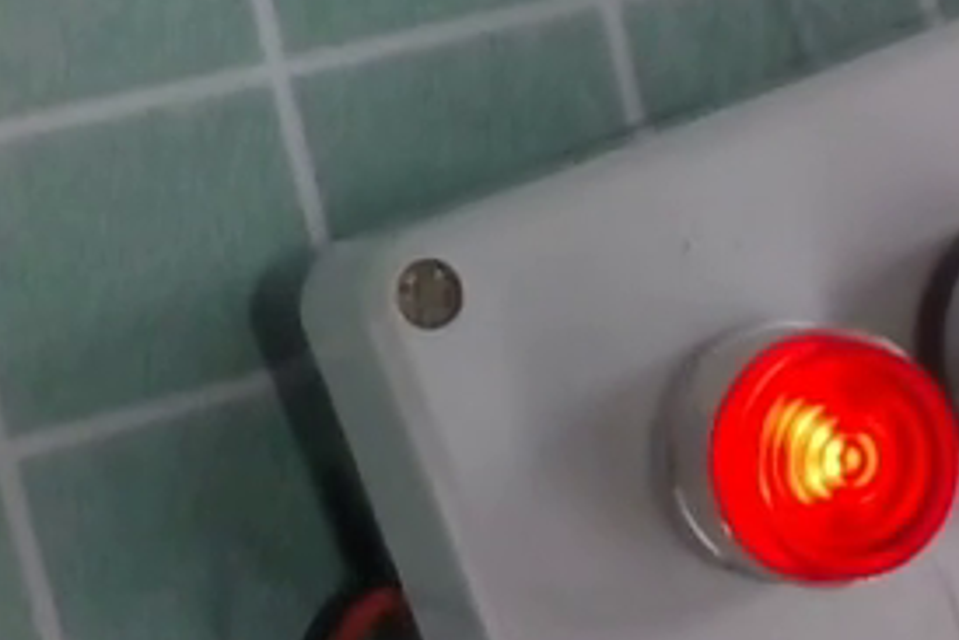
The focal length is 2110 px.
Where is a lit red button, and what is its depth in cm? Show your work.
Position in the image: (827, 456)
Edges: (670, 456), (957, 456)
Apparent size = 957 - 670 = 287 px
Real size ≈ 2.8 cm
Depth = focal length × real size / apparent size = 2110 × 2.8 / 287 = 20.6 cm
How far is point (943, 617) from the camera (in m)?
0.225
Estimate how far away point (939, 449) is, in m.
0.206
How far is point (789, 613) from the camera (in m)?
0.221
